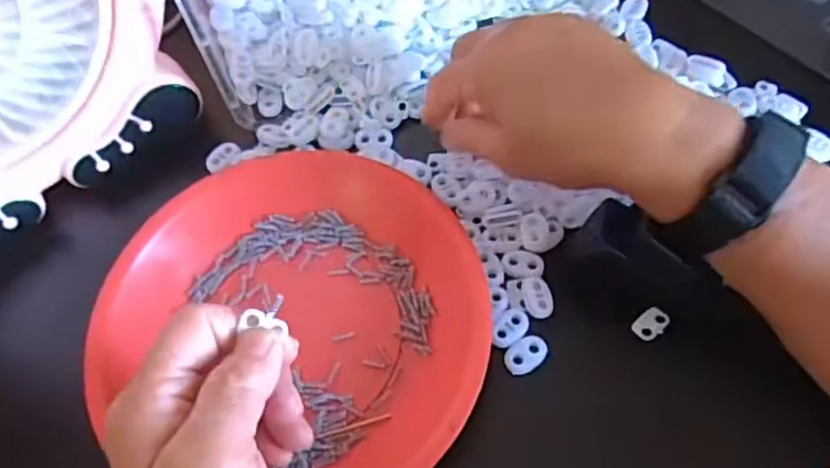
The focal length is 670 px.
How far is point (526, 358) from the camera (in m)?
0.33
